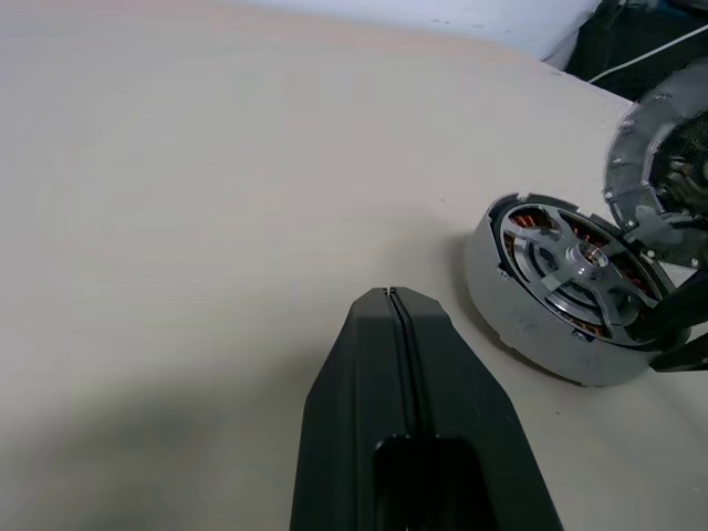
Seen from the camera, point (242, 401) lies at a depth of 12.7cm.
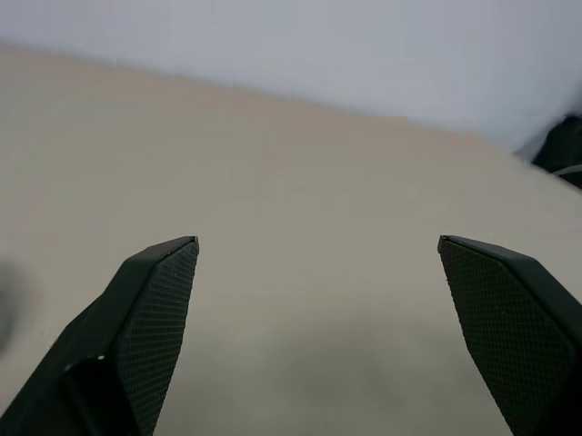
Seen from the camera, point (565, 292) lies at a depth of 6.7cm.
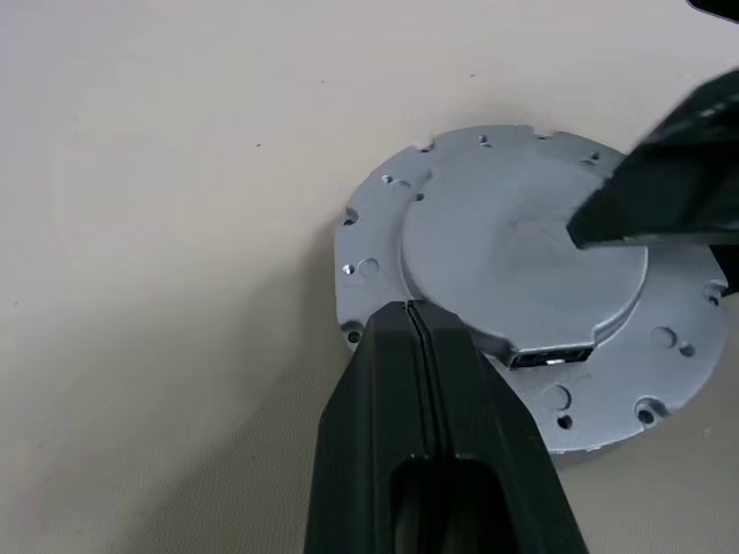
Seen from the camera, point (501, 294) lies at a depth of 10.1cm.
